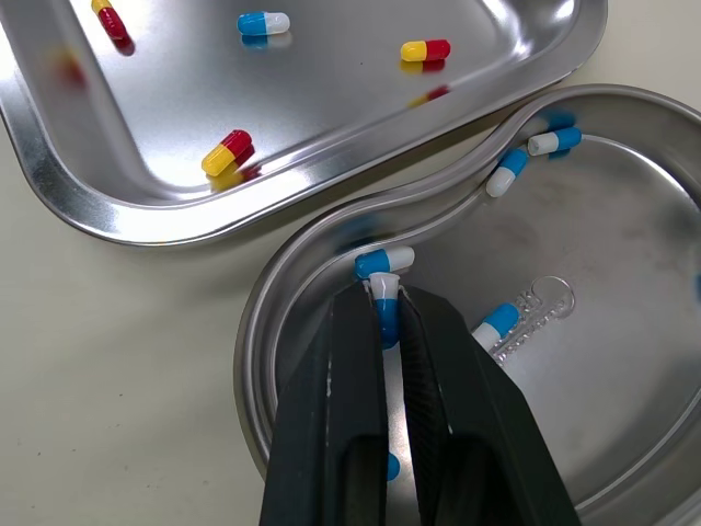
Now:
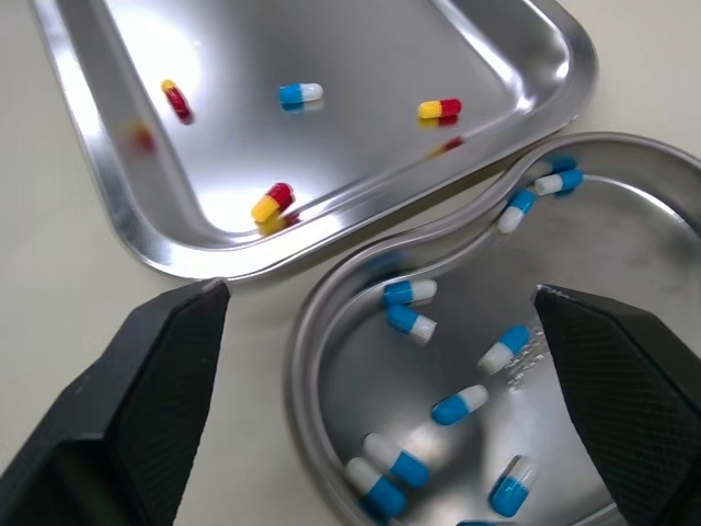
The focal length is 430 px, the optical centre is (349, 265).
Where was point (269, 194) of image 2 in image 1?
[224, 144]
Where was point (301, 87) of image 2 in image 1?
[265, 16]
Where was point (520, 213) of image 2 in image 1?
[511, 175]
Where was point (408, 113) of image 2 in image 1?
[388, 55]
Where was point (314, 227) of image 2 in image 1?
[276, 183]
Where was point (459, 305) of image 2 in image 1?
[440, 277]
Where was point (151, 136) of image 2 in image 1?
[82, 68]
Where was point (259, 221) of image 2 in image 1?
[211, 175]
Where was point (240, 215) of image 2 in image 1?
[190, 166]
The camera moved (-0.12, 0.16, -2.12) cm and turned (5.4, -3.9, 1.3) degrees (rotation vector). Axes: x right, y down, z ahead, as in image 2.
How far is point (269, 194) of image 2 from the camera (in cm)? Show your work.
In image 1: (224, 144)
Lens distortion: small
Without the rotation = (224, 144) rotated by (-5.4, 3.9, -1.3) degrees = (255, 191)
Shift in x = 255 - 269 = -14 px
Pixels from centre = 255 - 349 = -94 px
Depth = (focal length * move right - pixels from centre * move ahead) / shift = (430 * (-0.12) - (-94) * (-2.12)) / (-14) = (-51.6 - 199.28) / (-14) = -250.88 / (-14) = 17.9 cm
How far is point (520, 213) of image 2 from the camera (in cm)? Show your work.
In image 1: (511, 175)
Lens distortion: small
Without the rotation = (511, 175) rotated by (-5.4, 3.9, -1.3) degrees = (541, 211)
Shift in x = 541 - 520 = 21 px
Pixels from centre = 541 - 349 = 192 px
Depth = (focal length * move right - pixels from centre * move ahead) / shift = (430 * (-0.12) - 192 * (-2.12)) / 21 = (-51.6 - (-407.04)) / 21 = 355.44 / 21 = 16.9 cm
